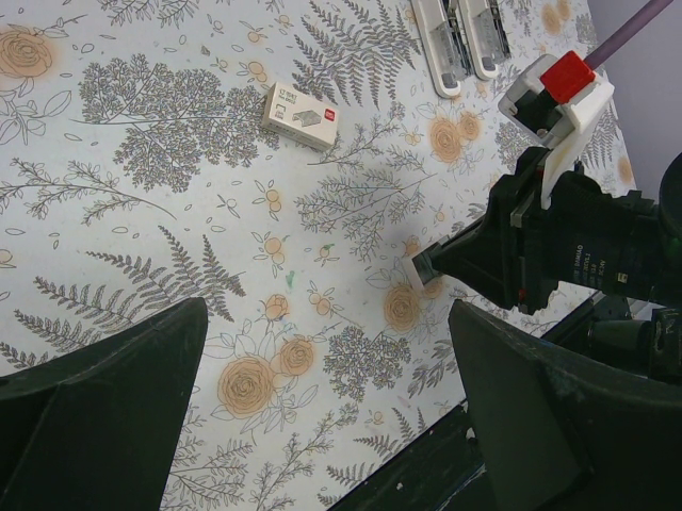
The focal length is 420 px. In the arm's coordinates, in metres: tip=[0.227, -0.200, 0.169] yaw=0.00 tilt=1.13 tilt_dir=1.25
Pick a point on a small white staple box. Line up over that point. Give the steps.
Small white staple box: at (294, 114)
Where the gripper would land: (206, 316)
Gap right in the picture ~ 0.050 m
Gap up in the picture ~ 0.145 m
Picture right, in the arm's axes = (cos(yaw), sin(yaw)) = (cos(0.00), sin(0.00)) = (1.000, 0.000)
Picture up, in the arm's axes = (-sin(yaw), cos(yaw)) = (0.000, 1.000)
Move = gap right * picture right + gap up * picture up = 0.050 * (1.000, 0.000) + 0.145 * (0.000, 1.000) = (0.050, 0.145) m
Target = tip + move = (0.227, -0.200) + (0.050, 0.145) = (0.277, -0.055) m
Distance to move = sqrt(0.050**2 + 0.145**2) = 0.153 m
Already lined up (within 0.02 m)? 0.153 >= 0.02, so no
